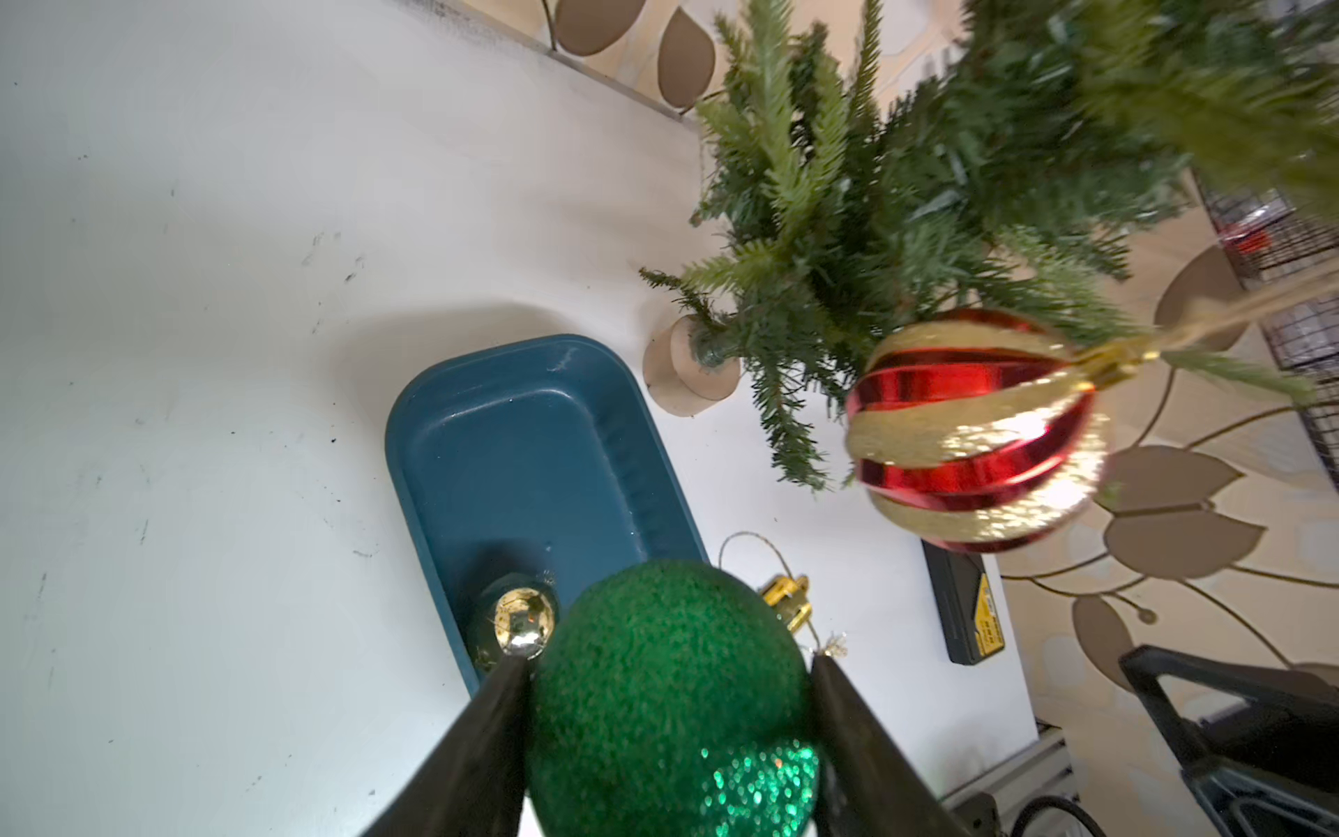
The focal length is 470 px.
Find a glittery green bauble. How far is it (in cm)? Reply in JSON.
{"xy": [671, 748], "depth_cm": 6.9}
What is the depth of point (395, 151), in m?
0.36
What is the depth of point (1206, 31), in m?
0.15
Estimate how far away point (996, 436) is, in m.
0.13
